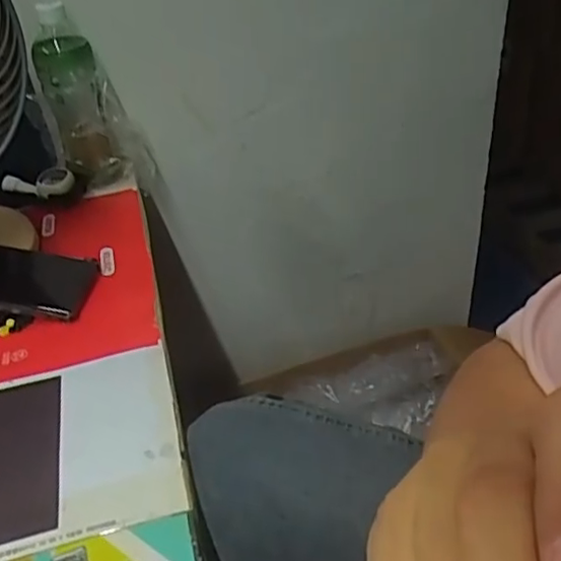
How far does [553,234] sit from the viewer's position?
155.9 cm

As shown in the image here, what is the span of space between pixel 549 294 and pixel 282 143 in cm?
40.9

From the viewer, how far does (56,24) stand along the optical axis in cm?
63.2

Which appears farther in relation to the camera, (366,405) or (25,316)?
(366,405)

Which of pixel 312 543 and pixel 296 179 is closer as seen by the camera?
pixel 312 543

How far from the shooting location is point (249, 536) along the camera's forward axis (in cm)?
41.3

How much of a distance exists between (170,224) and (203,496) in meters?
0.537

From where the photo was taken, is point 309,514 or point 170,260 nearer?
point 309,514

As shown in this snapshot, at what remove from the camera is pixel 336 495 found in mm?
412

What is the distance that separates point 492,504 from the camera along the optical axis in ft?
0.409

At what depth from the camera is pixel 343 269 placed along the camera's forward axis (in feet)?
3.300

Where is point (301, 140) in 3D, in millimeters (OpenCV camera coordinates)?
(24, -155, 682)

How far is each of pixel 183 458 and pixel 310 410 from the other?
9.8 cm

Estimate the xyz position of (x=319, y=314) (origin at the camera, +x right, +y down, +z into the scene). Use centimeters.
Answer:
(6.9, 6.1, 110.4)

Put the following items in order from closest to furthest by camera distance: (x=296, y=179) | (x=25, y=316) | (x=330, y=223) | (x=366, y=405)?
(x=25, y=316)
(x=296, y=179)
(x=330, y=223)
(x=366, y=405)

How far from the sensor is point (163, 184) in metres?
0.824

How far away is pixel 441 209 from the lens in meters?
0.968

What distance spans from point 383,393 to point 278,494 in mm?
696

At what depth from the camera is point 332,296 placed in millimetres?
1065

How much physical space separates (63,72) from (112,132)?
106 millimetres

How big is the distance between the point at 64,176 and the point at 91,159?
0.044m

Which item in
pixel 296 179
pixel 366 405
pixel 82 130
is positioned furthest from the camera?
pixel 366 405

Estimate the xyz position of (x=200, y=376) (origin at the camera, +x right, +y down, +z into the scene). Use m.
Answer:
(-0.125, 0.150, 0.965)
